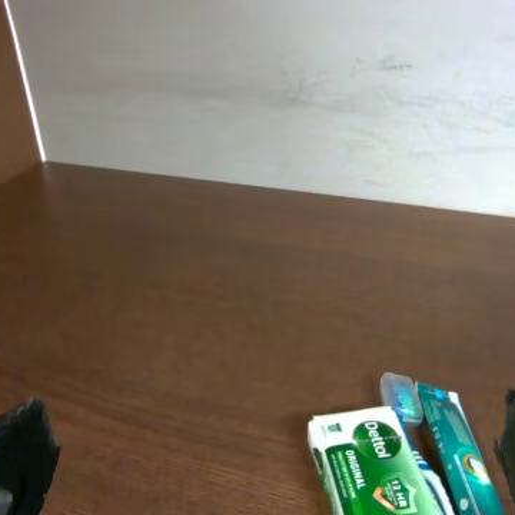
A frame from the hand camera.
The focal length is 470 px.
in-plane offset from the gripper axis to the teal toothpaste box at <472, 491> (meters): 0.10 to the right / 0.15 down
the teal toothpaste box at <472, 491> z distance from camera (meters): 0.25
